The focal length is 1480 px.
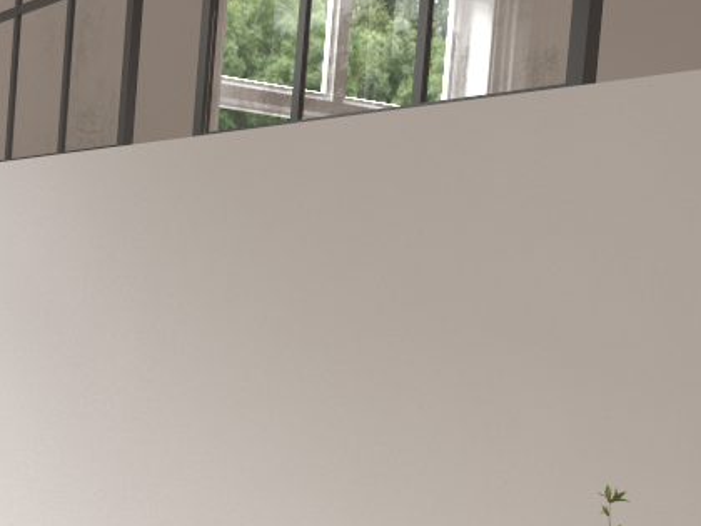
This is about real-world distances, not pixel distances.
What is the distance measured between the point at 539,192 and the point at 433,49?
19.4 inches

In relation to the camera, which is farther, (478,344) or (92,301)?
(92,301)

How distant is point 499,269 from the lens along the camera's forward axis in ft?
6.03

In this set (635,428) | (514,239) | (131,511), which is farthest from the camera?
(131,511)

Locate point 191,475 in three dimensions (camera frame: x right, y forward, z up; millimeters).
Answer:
(-270, 2481, -359)

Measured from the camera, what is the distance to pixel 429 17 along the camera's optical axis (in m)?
2.22

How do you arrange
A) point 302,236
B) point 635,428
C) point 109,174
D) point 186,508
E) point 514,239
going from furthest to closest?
point 109,174 → point 186,508 → point 302,236 → point 514,239 → point 635,428

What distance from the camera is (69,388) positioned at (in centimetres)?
296

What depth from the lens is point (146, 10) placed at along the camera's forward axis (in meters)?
4.59

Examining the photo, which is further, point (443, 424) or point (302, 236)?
point (302, 236)

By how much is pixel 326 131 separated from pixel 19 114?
1668 millimetres

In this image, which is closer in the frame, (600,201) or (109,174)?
(600,201)

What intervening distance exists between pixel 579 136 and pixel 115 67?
1.66 m

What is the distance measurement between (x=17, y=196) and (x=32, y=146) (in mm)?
315

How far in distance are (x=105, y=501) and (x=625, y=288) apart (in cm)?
142

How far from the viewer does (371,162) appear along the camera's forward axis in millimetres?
2100

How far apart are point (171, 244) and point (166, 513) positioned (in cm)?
47

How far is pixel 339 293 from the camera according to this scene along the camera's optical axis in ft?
7.02

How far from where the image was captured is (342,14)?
2.43 metres

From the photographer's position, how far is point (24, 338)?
3193 mm

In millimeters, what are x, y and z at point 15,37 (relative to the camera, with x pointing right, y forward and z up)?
(-835, 3717, 559)

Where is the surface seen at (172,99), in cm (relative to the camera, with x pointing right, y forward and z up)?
(-55, 464, 51)

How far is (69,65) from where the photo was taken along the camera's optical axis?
341cm
